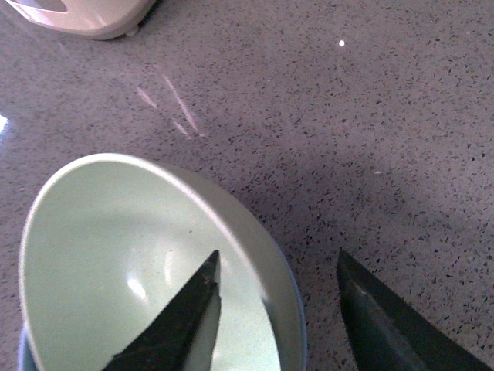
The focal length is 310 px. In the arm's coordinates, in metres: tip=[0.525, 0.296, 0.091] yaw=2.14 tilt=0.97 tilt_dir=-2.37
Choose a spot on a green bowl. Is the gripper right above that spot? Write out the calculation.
Green bowl: at (120, 227)
Going straight down, the gripper lands at: (302, 287)
Offset right in the image ≈ -0.088 m
Offset up in the image ≈ 0.026 m
Image right, in the arm's axes = (cos(yaw), sin(yaw)) = (cos(2.14), sin(2.14)) = (-0.539, 0.842)
Image up, in the arm's axes = (-sin(yaw), cos(yaw)) = (-0.842, -0.539)
Move = offset right × image right + offset up × image up = -0.088 × (-0.539, 0.842) + 0.026 × (-0.842, -0.539) = (0.026, -0.088) m
Target = tip + move = (0.525, 0.296) + (0.026, -0.088) = (0.551, 0.208) m
Length of the move = √(0.026² + (-0.088)²) = 0.092 m
Lined up (within 0.02 m)? 0.092 ≥ 0.02, so no
